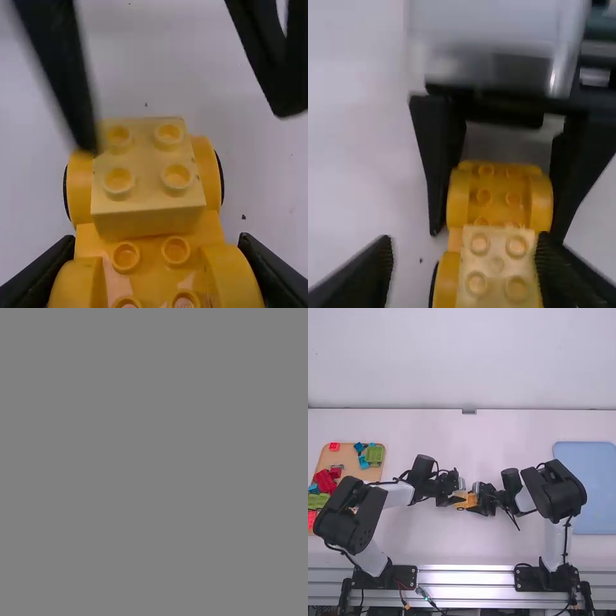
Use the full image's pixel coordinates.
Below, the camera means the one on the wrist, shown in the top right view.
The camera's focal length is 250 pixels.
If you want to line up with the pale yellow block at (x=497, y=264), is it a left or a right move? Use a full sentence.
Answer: Measured against the claw, the pale yellow block at (x=497, y=264) lies right.
